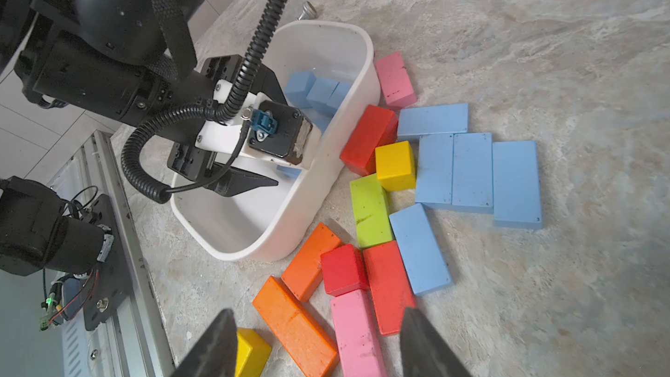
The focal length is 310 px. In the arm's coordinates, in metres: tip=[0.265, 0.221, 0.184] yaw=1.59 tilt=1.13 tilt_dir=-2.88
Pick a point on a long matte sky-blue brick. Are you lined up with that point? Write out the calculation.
Long matte sky-blue brick: pixel (515, 155)
Where the gripper would land if it went straight down: (429, 357)
Gap right in the picture ~ 0.092 m
Gap up in the picture ~ 0.121 m
Picture right, in the arm's axes = (cos(yaw), sin(yaw)) = (cos(1.59), sin(1.59)) = (-0.019, 1.000)
Picture up, in the arm's axes = (-sin(yaw), cos(yaw)) = (-1.000, -0.019)
Move = gap right * picture right + gap up * picture up = 0.092 * (-0.019, 1.000) + 0.121 * (-1.000, -0.019) = (-0.123, 0.090) m
New position = tip + move = (0.265, 0.221) + (-0.123, 0.090) = (0.142, 0.311) m
Length of the move = sqrt((-0.123)**2 + 0.090**2) = 0.152 m
Lined up (within 0.02 m)? 0.152 >= 0.02, so no
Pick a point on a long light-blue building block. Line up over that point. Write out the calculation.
Long light-blue building block: pixel (425, 120)
Where the gripper would land if it went straight down: (429, 357)
Gap right in the picture ~ 0.033 m
Gap up in the picture ~ 0.172 m
Picture right, in the arm's axes = (cos(yaw), sin(yaw)) = (cos(1.59), sin(1.59)) = (-0.019, 1.000)
Picture up, in the arm's axes = (-sin(yaw), cos(yaw)) = (-1.000, -0.019)
Move = gap right * picture right + gap up * picture up = 0.033 * (-0.019, 1.000) + 0.172 * (-1.000, -0.019) = (-0.173, 0.030) m
New position = tip + move = (0.265, 0.221) + (-0.173, 0.030) = (0.092, 0.251) m
Length of the move = sqrt((-0.173)**2 + 0.030**2) = 0.176 m
Lined up to begin with (within 0.02 m)? 0.176 >= 0.02, so no
